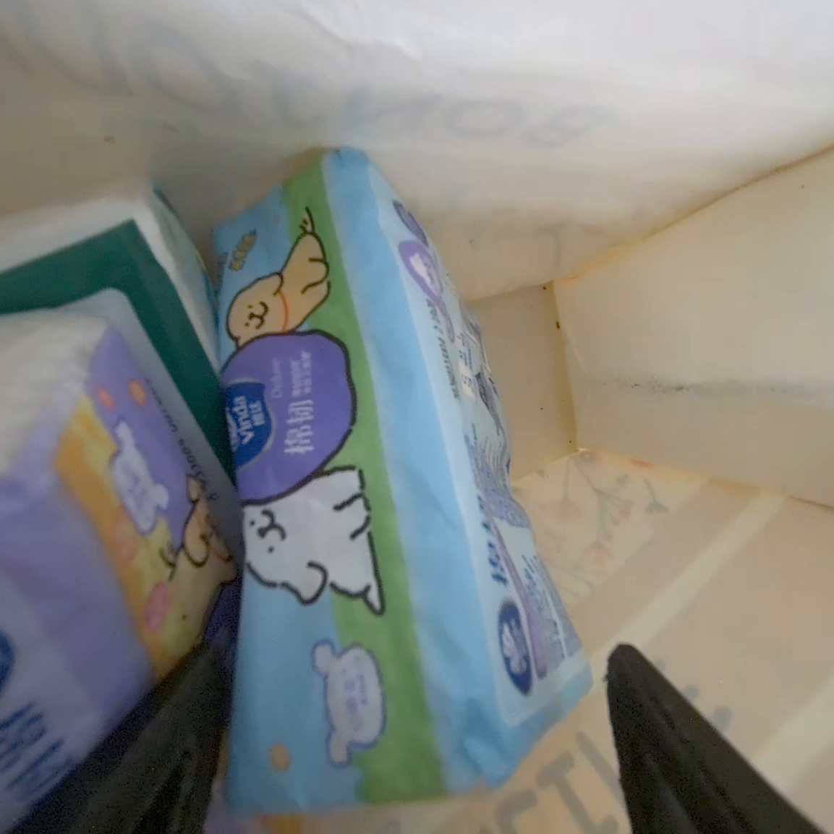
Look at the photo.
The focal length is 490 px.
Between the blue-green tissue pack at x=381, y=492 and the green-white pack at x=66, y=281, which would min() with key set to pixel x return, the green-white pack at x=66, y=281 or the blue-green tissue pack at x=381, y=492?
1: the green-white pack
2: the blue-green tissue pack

1

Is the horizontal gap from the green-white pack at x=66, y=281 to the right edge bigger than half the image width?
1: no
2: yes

2

